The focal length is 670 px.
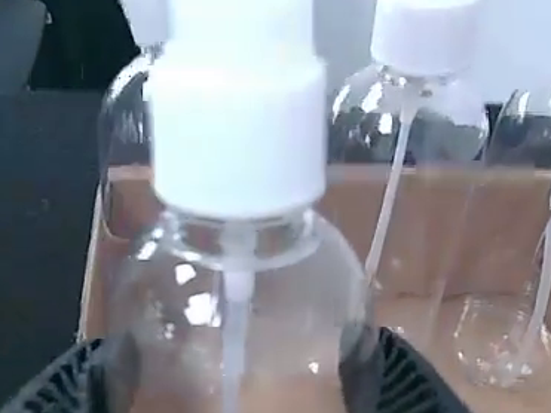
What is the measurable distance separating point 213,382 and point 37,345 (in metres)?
0.119

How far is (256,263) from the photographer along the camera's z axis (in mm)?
99

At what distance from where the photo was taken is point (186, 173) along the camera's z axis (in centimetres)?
9.4

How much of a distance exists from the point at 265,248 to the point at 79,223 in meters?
0.169

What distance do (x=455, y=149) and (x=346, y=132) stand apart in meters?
0.026

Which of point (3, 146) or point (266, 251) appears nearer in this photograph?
point (266, 251)

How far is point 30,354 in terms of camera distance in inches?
7.88

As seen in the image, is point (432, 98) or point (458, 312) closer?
point (432, 98)

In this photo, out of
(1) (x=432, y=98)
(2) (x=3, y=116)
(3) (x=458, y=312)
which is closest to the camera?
(1) (x=432, y=98)

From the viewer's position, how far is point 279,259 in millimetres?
101

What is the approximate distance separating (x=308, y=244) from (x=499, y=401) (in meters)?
0.125

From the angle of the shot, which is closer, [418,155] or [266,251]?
[266,251]

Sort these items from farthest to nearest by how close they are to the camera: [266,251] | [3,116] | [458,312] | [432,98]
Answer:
[3,116], [458,312], [432,98], [266,251]

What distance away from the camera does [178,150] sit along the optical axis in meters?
0.094

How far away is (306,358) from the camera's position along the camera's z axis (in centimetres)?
10.5

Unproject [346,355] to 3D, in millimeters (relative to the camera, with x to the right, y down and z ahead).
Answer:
(12, 24, 109)

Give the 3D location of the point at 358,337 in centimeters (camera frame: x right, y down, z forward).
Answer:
(1.4, 2.2, 11.1)

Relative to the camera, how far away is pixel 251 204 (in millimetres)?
95

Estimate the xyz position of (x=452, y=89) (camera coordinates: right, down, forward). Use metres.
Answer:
(0.040, -0.026, 0.154)

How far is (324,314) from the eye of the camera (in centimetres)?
10.6

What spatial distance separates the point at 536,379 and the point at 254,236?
144 millimetres

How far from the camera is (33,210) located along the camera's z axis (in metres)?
0.255
